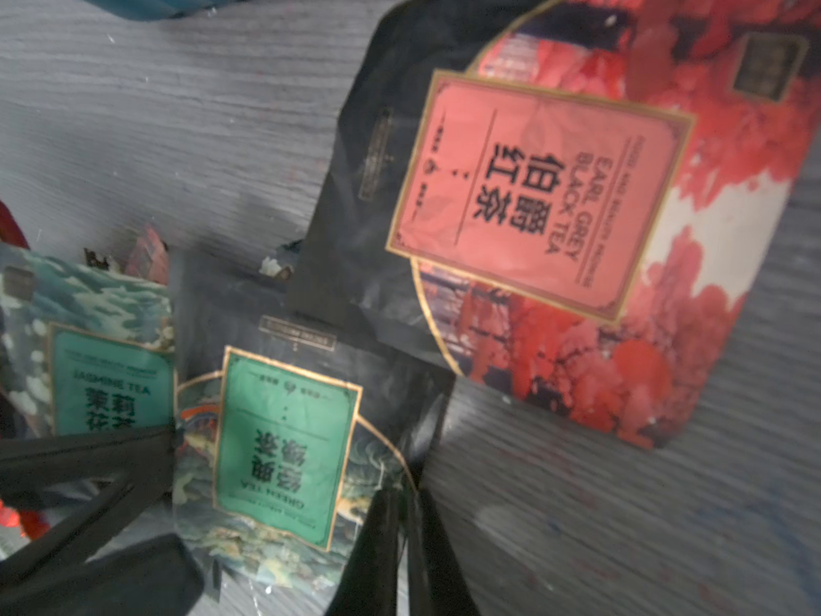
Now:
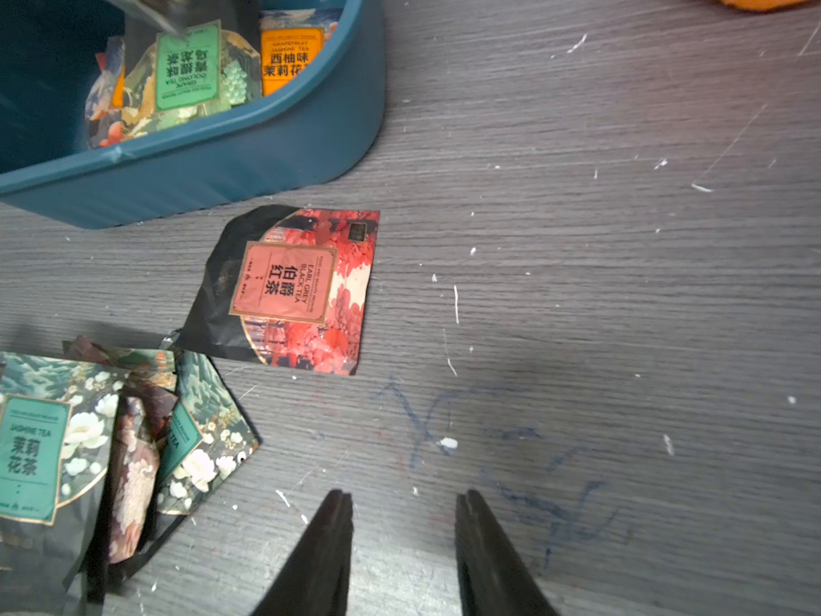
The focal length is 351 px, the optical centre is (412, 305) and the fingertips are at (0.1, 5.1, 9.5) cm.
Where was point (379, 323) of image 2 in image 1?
[773, 350]
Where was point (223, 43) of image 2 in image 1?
out of view
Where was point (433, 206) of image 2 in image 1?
out of view
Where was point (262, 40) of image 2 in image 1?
out of view
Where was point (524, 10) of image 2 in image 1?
out of view
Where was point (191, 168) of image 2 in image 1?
out of view
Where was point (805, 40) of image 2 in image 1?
out of view
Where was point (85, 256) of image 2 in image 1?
[138, 75]
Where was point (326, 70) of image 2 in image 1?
out of view
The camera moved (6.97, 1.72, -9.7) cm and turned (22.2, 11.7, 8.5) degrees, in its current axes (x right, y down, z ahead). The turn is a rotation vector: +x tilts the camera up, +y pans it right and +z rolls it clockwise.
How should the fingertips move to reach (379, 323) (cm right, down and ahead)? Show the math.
In image 1: (773, 350)
Lens distortion: small
With the camera's turn undone = (773, 350) rotated by (-22.2, -11.7, -8.5) degrees = (686, 433)
Shift in x = 686 − 379 = 307 px
Pixels from centre = 686 − 412 = 274 px
Depth = (focal length × move right − pixels from centre × move ahead) ÷ shift = (351 × 6.97 − 274 × (-9.7)) ÷ 307 = (2446.47 − (-2657.8)) ÷ 307 = 5104.27 ÷ 307 = 16.6 cm
Right of the camera = (x − centre x) × depth ÷ focal length = (379 − 412) × 16.6 ÷ 351 = -1.6 cm
Down from the camera = (y − centre y) × depth ÷ focal length = (323 − 305) × 16.6 ÷ 351 = 0.9 cm
From the fingertips = (right, down, depth) − fingertips = (-1.6, 0.9, 16.6) − (0.1, 5.1, 9.5) = (-1.7, -4.2, 7.1) cm
Between the fingers? no
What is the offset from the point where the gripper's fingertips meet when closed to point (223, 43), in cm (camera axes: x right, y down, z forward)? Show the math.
In image 1: out of view, so can't triangulate
Depth by eye ≈ 18.2 cm
Right of the camera ≈ -9.8 cm
Down from the camera ≈ -12.7 cm
From the fingertips = (right, down, depth) − fingertips = (-9.8, -12.7, 18.2) − (0.1, 5.1, 9.5) = (-9.9, -17.8, 8.7) cm
Between the fingers? no
